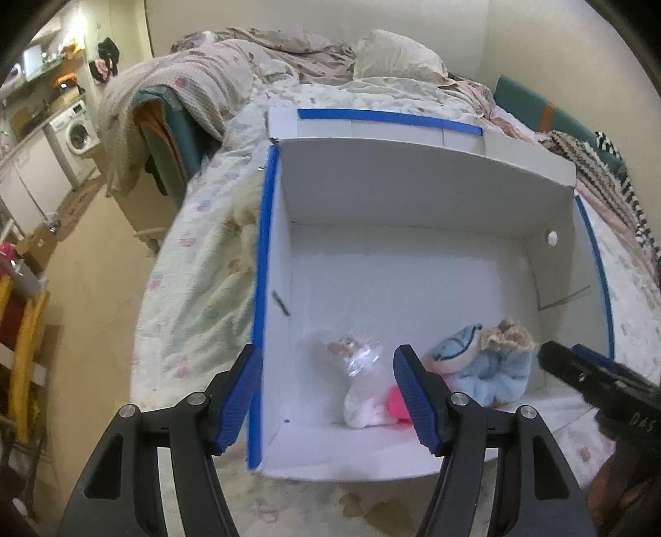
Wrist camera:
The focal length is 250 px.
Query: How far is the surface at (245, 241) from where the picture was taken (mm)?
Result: 270
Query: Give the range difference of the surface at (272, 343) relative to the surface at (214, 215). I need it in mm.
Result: -174
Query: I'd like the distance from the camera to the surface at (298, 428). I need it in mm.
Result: 200
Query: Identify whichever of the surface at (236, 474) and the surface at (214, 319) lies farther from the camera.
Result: surface at (214, 319)
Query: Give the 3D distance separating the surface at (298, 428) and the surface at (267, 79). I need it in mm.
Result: 1051
